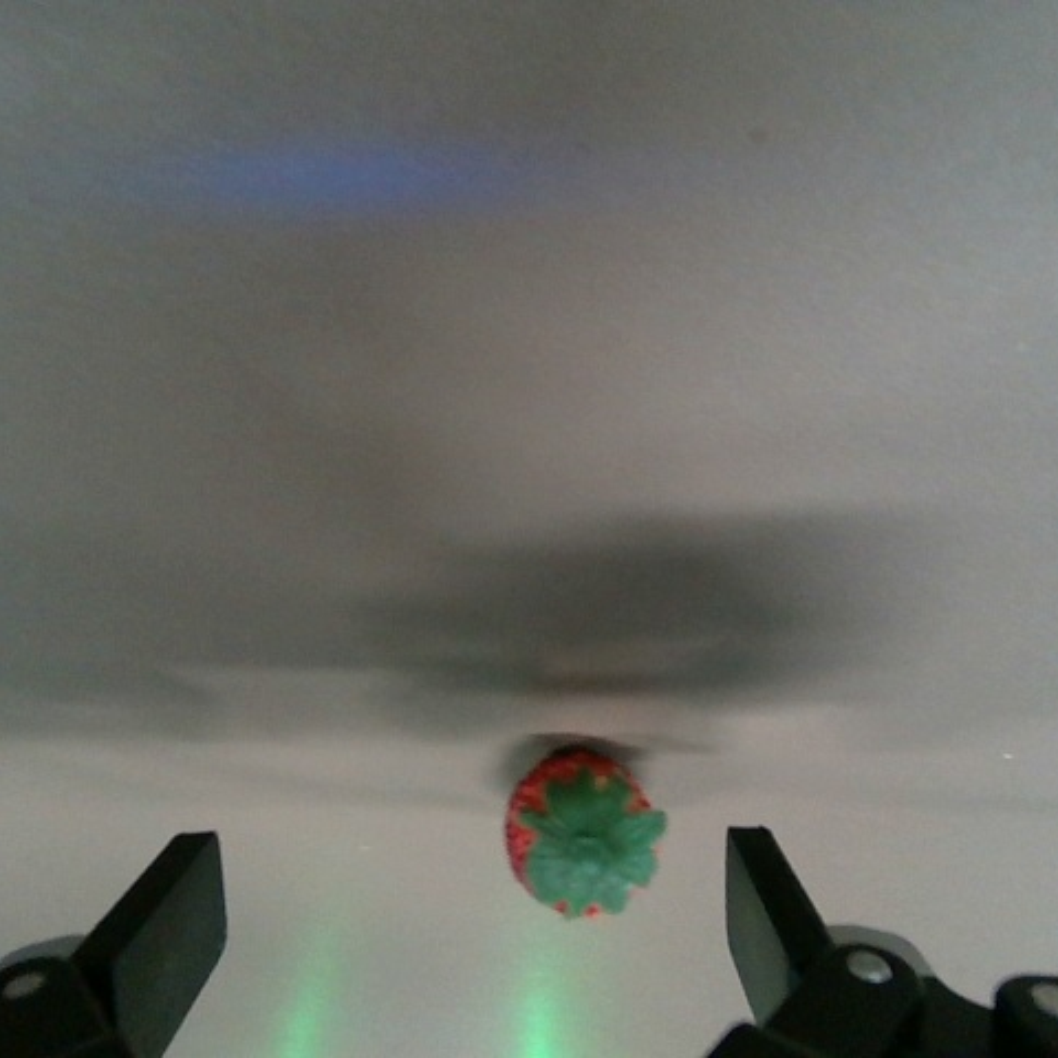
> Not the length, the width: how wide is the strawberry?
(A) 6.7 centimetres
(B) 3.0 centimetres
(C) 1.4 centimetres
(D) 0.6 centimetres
B
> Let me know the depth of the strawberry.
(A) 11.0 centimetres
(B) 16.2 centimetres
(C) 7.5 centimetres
B
